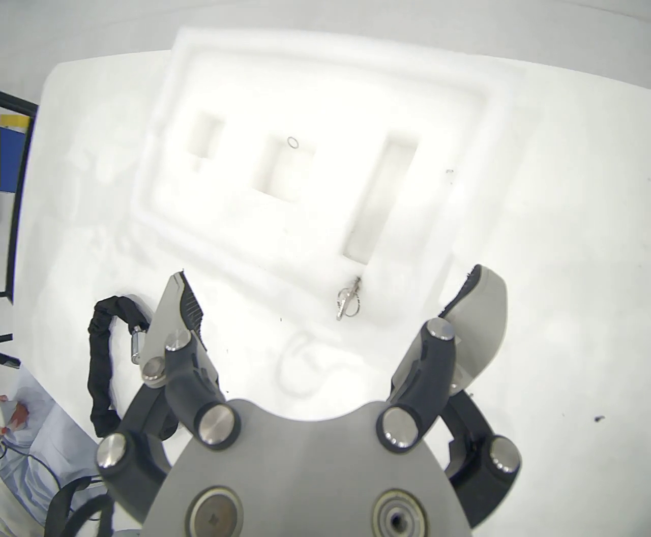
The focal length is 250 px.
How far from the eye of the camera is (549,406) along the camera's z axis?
6.59 inches

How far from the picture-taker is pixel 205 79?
234 millimetres

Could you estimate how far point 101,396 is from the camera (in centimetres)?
32.8

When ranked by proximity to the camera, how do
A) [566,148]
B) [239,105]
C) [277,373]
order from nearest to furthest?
[566,148]
[239,105]
[277,373]

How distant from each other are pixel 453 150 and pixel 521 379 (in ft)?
0.602

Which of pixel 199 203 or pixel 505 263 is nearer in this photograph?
pixel 505 263

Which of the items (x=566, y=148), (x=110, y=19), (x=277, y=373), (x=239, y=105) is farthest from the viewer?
(x=110, y=19)

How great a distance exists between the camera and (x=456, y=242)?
0.189 metres

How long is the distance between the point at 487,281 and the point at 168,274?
1.058 feet

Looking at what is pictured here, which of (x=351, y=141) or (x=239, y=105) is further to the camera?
(x=239, y=105)

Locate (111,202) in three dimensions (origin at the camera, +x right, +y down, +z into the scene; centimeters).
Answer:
(-28.4, -7.5, 33.2)

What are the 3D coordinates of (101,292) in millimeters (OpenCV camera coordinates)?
(-310, 53, 345)

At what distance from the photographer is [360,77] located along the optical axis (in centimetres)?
18.7

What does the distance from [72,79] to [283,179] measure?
0.457 m

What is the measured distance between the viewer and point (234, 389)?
269 millimetres

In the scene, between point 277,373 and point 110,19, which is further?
point 110,19

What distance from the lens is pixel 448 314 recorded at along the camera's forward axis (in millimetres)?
82

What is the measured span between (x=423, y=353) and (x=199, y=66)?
30.9 centimetres

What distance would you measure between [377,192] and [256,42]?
0.171m

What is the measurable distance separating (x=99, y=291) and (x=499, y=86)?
0.512 metres

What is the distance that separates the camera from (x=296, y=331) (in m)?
0.243

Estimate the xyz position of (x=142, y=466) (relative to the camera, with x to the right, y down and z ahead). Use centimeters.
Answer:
(-4.6, 5.6, 6.0)

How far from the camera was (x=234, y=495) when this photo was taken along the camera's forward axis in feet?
0.157
